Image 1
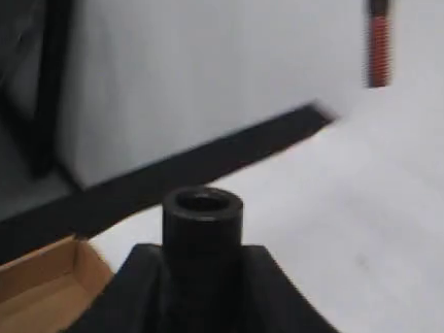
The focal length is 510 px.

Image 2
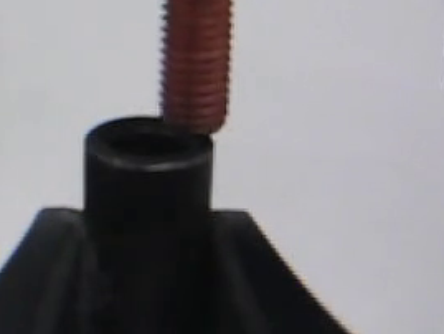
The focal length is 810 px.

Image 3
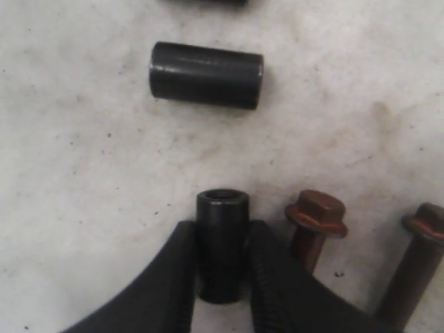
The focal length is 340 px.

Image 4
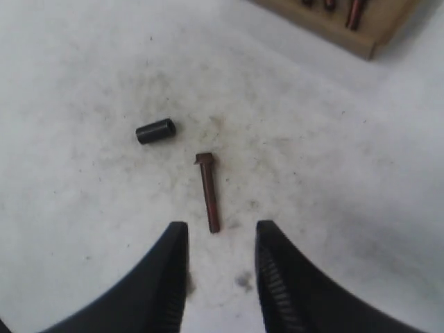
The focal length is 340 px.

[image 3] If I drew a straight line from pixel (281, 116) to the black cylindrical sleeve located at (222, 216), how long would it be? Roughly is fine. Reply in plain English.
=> Roughly 0.04 metres in a straight line.
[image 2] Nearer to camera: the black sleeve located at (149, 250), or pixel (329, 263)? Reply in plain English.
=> Looks like the black sleeve located at (149, 250).
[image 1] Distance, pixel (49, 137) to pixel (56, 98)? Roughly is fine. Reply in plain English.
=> Close to 0.16 metres.
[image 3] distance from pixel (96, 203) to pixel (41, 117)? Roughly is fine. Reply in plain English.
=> I'd say 0.04 metres.
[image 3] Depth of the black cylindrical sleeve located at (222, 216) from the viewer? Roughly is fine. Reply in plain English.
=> 0.10 metres or so.
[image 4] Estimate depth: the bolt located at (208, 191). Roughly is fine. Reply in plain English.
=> Somewhere near 0.31 metres.
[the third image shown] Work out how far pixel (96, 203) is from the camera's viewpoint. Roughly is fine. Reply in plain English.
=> It's 0.12 metres away.
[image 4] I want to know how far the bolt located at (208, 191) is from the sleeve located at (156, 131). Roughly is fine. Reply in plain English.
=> Just about 0.08 metres.
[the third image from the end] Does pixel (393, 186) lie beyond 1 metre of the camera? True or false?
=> False
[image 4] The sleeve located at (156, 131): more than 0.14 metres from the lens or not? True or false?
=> True
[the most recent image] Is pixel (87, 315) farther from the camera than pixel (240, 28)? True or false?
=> False
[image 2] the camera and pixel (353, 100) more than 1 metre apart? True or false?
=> False
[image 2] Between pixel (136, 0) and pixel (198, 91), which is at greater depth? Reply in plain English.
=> Pixel (136, 0) is the farther one.
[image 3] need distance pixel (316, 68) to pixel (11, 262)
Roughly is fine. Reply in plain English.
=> It comes to 0.13 metres.
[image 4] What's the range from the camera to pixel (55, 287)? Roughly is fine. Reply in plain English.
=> 0.35 metres or so.
